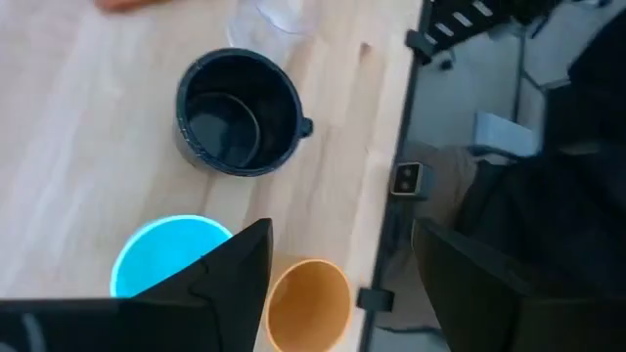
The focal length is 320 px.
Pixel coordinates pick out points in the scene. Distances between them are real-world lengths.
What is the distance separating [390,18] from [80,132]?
16.64 inches

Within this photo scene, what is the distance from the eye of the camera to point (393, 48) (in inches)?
18.43

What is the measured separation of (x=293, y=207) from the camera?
1.195 feet

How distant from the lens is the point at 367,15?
44.6 centimetres

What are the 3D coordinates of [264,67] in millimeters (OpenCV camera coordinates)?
(-42, -92, 263)

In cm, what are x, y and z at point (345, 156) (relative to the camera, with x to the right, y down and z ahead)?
(3.9, -2.8, 40.7)

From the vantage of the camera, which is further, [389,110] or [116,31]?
[389,110]

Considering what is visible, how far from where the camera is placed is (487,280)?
6.7 centimetres

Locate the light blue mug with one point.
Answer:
(167, 263)

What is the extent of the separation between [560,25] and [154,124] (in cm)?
287.5

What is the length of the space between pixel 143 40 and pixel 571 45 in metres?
2.930

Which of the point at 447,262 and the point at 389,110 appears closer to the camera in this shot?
the point at 447,262

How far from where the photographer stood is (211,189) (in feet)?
1.048

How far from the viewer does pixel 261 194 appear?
345 millimetres

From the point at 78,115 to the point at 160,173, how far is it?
0.080m

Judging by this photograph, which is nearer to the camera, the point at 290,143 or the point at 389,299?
the point at 290,143

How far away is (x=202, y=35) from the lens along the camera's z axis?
32.6cm

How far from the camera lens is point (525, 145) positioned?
0.851 m
